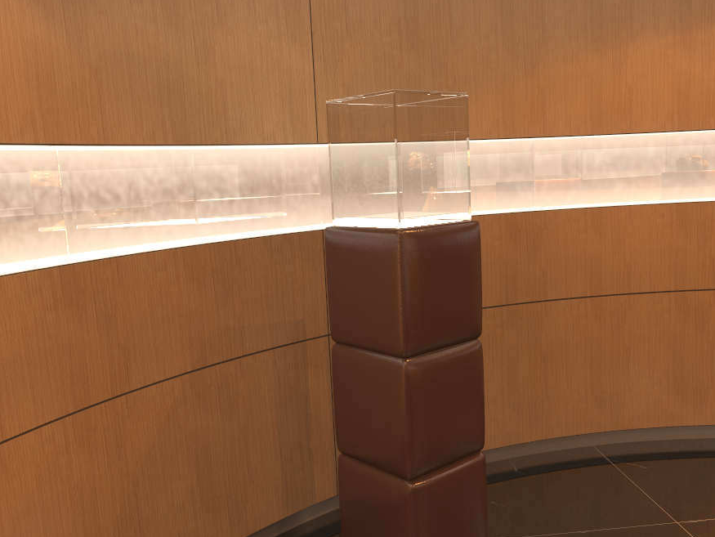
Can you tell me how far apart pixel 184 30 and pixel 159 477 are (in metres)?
1.77

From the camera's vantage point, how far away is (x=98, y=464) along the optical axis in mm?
2621

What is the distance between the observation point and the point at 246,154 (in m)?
3.16

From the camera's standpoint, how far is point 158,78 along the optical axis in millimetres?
2802

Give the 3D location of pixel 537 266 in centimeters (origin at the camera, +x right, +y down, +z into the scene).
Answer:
(102, -1, 409)

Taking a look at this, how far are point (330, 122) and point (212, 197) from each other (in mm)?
589

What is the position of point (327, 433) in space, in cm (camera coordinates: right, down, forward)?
(-15, 82, 357)

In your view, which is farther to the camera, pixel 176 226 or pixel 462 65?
pixel 462 65

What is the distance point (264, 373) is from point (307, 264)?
546 millimetres

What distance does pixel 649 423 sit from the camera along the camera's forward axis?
170 inches

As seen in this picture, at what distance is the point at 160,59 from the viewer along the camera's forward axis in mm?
2809

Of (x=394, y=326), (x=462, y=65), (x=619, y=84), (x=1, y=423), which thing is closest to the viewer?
(x=1, y=423)

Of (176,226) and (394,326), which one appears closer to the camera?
(394,326)

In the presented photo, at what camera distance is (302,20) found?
3.31m

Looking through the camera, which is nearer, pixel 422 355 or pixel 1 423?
pixel 1 423

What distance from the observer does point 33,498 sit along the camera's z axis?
93.5 inches

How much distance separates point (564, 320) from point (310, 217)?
1697 mm

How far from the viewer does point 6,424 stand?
2278 mm

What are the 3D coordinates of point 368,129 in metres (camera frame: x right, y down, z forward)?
(0.04, -0.52, 2.74)

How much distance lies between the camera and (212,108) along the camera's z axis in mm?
3010

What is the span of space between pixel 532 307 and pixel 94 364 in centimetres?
246

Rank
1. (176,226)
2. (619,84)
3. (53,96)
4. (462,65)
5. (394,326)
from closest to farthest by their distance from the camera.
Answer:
1. (53,96)
2. (394,326)
3. (176,226)
4. (462,65)
5. (619,84)

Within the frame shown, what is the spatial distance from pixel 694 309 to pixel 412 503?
2390 mm
